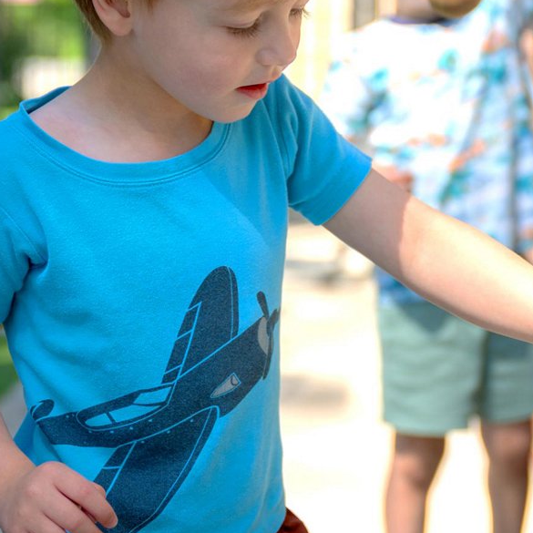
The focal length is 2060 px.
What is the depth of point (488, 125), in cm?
238.5
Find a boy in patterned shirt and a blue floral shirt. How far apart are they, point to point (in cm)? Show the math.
Boy in patterned shirt: pixel (466, 176), depth: about 237.4 cm
Blue floral shirt: pixel (449, 111), depth: about 237.8 cm
Difference across the image: about 7.6 cm
Depth difference = 237.8 - 237.4 = 0.4 cm
Straight-line distance = sqrt(difference across the image^2 + depth difference^2) = sqrt(7.6^2 + 0.4^2) = 7.6 cm
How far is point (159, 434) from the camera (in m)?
1.559
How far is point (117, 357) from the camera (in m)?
1.547
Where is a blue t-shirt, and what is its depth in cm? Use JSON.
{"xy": [148, 320], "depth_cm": 154.9}
